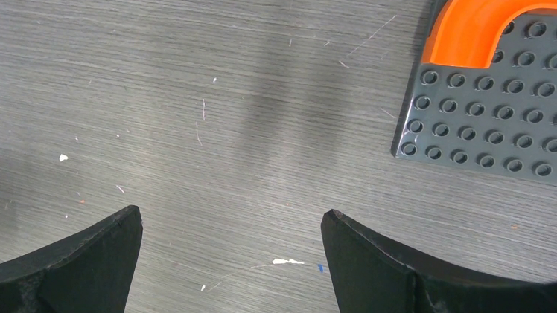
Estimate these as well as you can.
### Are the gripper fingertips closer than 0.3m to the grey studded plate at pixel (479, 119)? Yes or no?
yes

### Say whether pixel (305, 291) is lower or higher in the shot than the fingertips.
lower

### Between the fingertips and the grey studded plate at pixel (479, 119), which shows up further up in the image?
the grey studded plate at pixel (479, 119)

